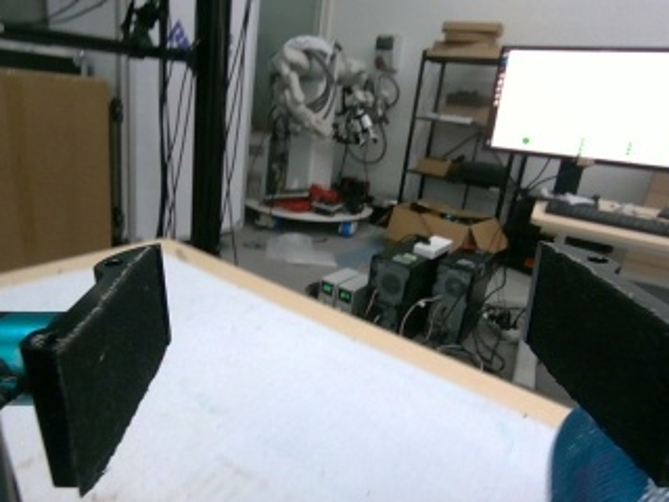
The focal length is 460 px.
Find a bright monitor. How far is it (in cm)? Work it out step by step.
Position in the image: (605, 105)
Edges: (598, 159), (610, 49)
Span in pixels = √((610 − 598)² + (159 − 49)²) = 111 px
Real span ≈ 34.9 cm
Depth = focal length × real span / span in pixels = 460 × 34.9 / 111 = 144.6 cm
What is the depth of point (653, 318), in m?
0.068
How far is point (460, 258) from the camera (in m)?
1.876
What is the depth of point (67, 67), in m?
2.075
